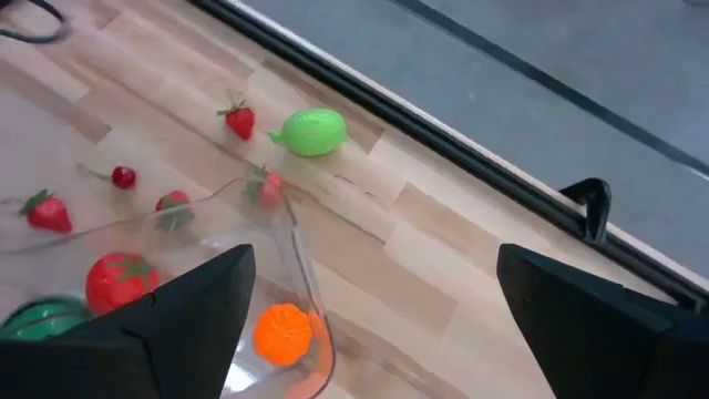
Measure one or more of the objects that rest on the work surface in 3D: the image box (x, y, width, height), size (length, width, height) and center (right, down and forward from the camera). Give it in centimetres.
red cherry: [111, 166, 26, 24], [2.3, 1.8, 2.0], [-23.1, -2.0, 36.4] cm

